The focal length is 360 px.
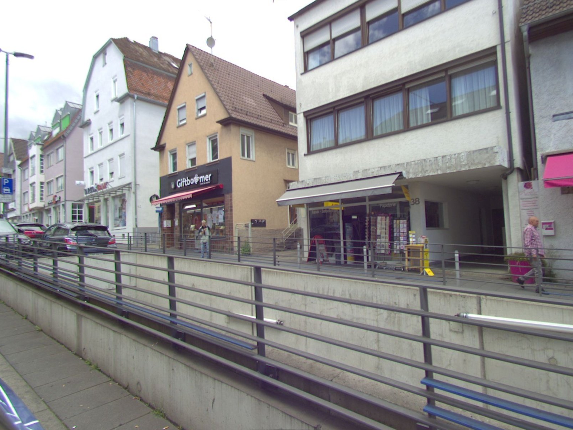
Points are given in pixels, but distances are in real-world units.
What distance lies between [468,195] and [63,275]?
1503 centimetres

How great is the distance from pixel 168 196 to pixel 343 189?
1385 cm

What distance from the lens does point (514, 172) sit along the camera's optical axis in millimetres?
9912

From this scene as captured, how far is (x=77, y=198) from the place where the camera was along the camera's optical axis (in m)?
35.7

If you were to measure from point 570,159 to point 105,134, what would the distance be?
29795 millimetres

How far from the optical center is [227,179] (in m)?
18.2

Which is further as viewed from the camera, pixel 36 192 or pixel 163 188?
pixel 36 192

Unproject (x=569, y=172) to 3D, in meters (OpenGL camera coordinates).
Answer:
(6.40, 0.92, -8.07)

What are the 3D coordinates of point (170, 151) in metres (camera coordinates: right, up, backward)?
(-7.18, 3.86, -22.13)

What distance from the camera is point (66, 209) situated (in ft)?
115

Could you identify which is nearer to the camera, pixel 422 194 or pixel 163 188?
pixel 422 194

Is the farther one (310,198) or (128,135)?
(128,135)

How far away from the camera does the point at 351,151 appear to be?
13440 millimetres

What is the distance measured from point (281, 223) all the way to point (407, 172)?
10.5 metres

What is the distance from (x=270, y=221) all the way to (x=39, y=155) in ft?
112

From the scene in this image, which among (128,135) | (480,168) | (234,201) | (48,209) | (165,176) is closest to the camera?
(480,168)

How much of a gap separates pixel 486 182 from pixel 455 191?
1.41 metres

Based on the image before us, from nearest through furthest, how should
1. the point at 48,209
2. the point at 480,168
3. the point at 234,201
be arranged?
the point at 480,168
the point at 234,201
the point at 48,209

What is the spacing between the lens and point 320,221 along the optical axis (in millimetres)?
14655

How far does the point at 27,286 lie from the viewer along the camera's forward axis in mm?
5591

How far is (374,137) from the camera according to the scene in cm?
1305

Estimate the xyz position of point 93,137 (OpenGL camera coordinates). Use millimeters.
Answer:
(-16557, 6471, -30567)

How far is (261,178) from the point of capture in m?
19.6
